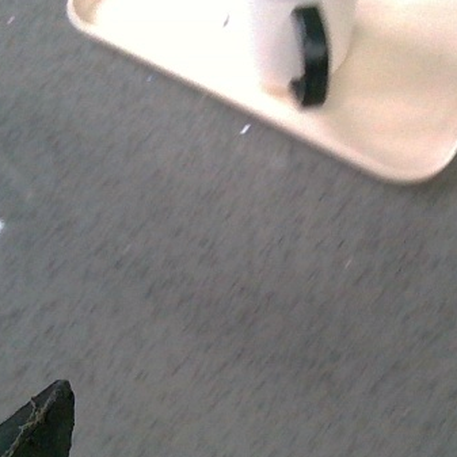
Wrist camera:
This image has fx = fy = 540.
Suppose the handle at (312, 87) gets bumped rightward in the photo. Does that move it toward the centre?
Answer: No
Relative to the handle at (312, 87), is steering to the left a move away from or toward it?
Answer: Away from
